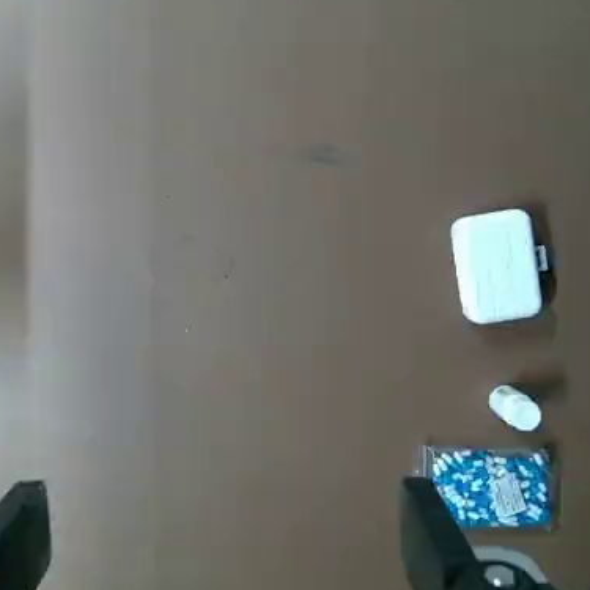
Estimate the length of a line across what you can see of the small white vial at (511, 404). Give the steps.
Real size ≈ 5.5 cm
Opposite edges: (495, 388), (535, 428)
Apparent size = √((535 - 495)² + (428 - 388)²) = 57 px
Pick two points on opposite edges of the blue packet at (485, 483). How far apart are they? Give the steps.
Real size ≈ 8.2 cm
Opposite edges: (484, 528), (486, 451)
Apparent size = √((486 - 484)² + (528 - 451)²) = 77 px
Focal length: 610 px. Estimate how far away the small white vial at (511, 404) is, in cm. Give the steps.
Distance = focal length × real size / apparent size = 610 × 5.5 / 57 = 58.9 cm
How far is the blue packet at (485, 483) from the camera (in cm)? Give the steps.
Distance = focal length × real size / apparent size = 610 × 8.2 / 77 = 65.0 cm
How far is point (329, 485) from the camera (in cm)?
64.7
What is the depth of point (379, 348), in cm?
63.9
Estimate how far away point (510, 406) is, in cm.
60.5
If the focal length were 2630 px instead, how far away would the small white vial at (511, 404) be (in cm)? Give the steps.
Distance = focal length × real size / apparent size = 2630 × 5.5 / 57 = 253.8 cm
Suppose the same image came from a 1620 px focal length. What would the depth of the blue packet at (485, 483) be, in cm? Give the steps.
Distance = focal length × real size / apparent size = 1620 × 8.2 / 77 = 172.5 cm
